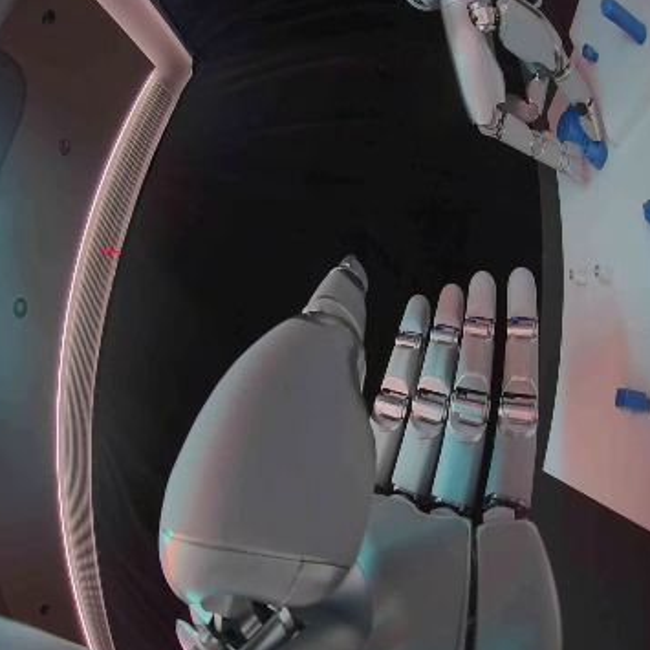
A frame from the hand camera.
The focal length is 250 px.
### please estimate depth for the spot at pixel 143,268
I need it in m. No need to be exact.
0.94

### Tell me the distance between the spot at pixel 442,85 and the spot at pixel 143,268. I need it in m. No need to be exact.
1.30

### How far away does the spot at pixel 350,86 sit from the point where this was shot, in m? No need to be exact.
0.76

